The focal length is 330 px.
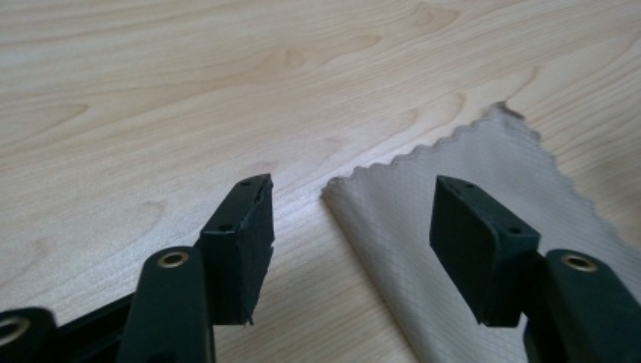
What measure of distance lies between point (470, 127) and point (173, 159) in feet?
0.501

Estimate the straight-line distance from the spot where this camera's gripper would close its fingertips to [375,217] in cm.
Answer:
3.7

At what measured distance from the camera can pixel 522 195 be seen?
0.533 ft

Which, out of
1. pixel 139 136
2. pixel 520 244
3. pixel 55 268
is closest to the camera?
pixel 520 244

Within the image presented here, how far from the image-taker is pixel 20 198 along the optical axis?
0.130 m

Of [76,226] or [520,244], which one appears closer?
[520,244]

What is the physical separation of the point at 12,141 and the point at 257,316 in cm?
13.0

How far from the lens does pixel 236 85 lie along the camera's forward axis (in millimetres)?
171

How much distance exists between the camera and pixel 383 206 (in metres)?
0.149

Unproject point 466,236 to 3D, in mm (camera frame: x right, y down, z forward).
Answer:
(34, 13, 77)

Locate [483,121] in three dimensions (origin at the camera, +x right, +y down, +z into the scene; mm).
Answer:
(90, -33, 181)

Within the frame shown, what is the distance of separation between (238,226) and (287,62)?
135 millimetres

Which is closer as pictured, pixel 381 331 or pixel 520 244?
pixel 520 244

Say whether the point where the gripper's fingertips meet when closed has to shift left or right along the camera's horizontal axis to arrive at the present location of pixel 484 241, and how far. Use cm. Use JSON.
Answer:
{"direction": "right", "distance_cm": 2.6}

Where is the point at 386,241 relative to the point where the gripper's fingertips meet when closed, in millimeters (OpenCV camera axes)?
(19, 18, 29)

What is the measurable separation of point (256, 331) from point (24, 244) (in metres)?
0.093

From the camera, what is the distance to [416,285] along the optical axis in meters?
0.136

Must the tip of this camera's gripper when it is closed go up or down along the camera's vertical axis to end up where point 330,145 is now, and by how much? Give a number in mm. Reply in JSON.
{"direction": "up", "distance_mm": 25}

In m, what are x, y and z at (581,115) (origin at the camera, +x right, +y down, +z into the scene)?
(0.156, -0.040, 0.194)

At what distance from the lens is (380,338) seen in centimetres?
12.5

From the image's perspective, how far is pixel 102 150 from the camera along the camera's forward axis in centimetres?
14.4

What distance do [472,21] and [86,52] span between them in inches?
9.22

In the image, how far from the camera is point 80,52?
16.7 centimetres

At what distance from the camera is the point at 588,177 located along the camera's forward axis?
173 millimetres

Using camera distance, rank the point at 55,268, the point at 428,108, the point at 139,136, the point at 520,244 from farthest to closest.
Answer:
the point at 428,108 → the point at 139,136 → the point at 55,268 → the point at 520,244

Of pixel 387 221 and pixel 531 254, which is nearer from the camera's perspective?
pixel 531 254

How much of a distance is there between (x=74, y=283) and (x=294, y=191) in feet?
0.293
